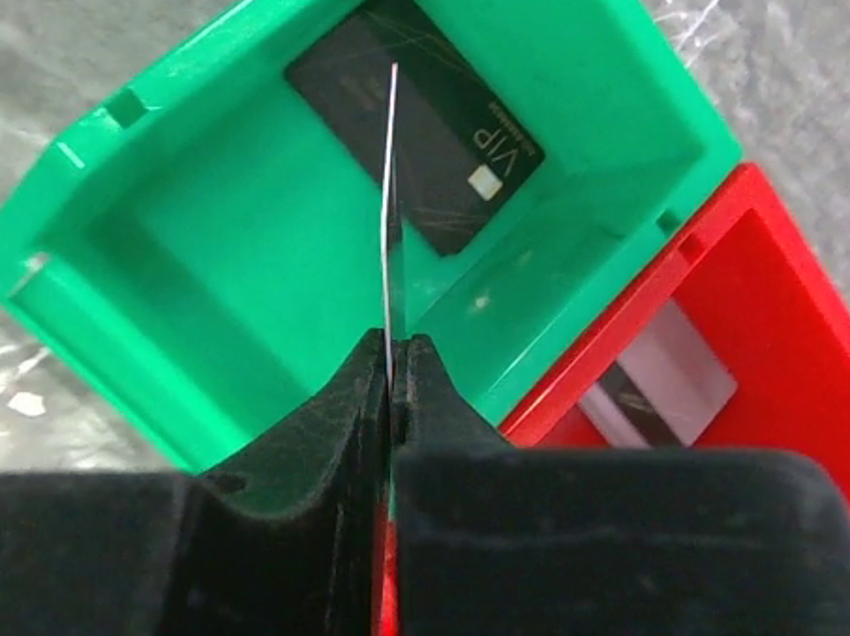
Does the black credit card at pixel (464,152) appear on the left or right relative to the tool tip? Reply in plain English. Right.
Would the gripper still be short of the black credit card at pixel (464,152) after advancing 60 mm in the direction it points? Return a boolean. True
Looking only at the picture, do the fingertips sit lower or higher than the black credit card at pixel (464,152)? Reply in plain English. The fingertips are lower in the picture.
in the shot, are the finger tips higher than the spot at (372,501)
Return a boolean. True.
